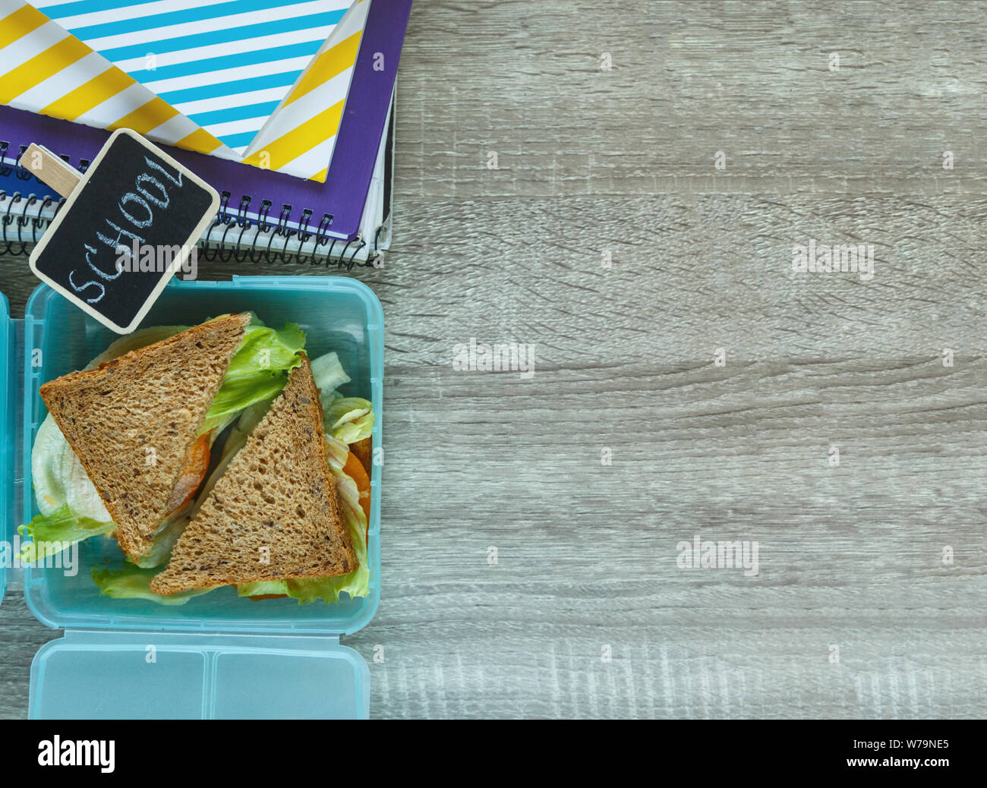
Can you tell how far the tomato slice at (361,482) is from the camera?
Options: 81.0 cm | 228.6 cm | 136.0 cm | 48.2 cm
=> 48.2 cm
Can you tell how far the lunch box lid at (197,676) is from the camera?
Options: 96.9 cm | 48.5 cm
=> 48.5 cm
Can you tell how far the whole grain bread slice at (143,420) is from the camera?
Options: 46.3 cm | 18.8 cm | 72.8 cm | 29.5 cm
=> 46.3 cm
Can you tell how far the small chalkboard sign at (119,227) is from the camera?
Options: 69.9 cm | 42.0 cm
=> 42.0 cm
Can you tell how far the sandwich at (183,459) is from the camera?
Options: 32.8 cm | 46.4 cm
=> 46.4 cm
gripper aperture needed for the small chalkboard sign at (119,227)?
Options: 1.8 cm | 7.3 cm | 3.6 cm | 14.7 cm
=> 7.3 cm
